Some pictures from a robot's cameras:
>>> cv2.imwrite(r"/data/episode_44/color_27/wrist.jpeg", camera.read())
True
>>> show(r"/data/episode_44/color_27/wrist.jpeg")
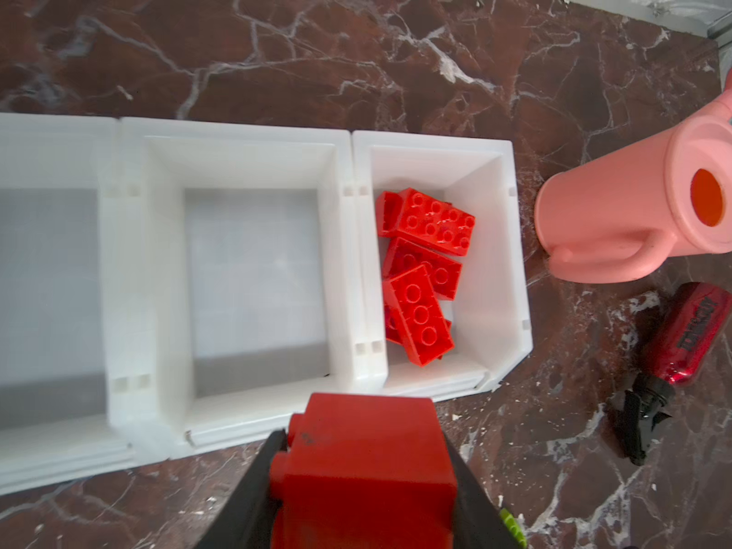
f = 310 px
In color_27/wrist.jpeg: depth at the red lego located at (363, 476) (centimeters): 6.8
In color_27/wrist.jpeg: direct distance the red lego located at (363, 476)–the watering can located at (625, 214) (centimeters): 28.2
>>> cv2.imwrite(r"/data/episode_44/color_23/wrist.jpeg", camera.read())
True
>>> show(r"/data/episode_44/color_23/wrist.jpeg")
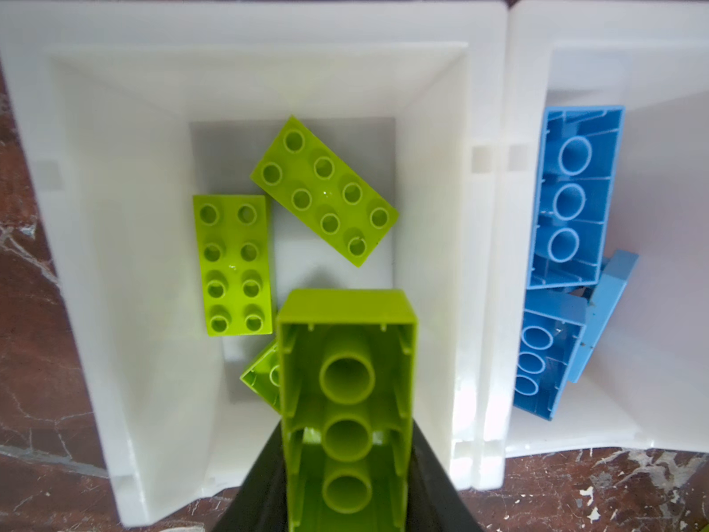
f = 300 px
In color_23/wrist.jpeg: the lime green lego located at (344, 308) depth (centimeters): 7.3
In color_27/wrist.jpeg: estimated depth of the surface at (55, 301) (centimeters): 19.9
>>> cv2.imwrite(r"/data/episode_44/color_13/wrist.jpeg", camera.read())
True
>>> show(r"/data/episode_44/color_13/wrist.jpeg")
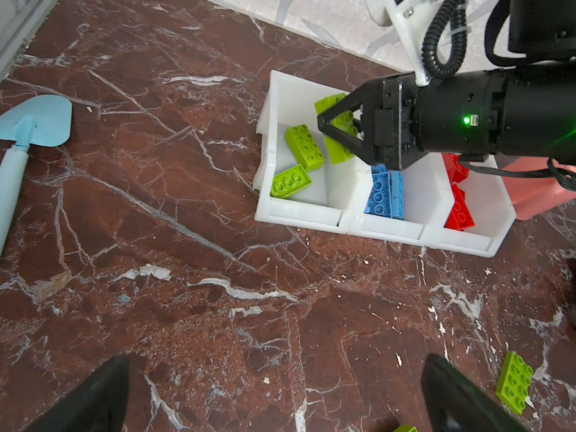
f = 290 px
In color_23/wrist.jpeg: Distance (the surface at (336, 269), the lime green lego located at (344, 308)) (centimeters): 9.1
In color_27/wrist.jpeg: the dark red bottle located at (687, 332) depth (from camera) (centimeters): 32.9
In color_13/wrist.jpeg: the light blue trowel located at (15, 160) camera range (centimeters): 27.7
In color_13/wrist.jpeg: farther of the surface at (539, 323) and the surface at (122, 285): surface at (539, 323)
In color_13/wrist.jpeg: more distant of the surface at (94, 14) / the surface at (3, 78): surface at (94, 14)
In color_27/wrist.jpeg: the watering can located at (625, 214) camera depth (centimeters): 24.5
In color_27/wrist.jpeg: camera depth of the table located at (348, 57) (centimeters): 27.4
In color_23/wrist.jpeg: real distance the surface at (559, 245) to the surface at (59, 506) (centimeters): 31.4
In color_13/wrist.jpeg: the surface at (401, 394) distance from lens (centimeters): 35.1
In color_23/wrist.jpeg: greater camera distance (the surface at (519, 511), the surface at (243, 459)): surface at (519, 511)
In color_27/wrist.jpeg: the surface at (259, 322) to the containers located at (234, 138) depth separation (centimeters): 7.0
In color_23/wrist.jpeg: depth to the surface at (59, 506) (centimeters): 18.2
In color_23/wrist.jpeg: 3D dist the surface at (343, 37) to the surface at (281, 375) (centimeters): 7.8
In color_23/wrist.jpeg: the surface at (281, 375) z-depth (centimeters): 7.0
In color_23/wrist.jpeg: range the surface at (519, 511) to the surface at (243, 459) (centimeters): 21.1
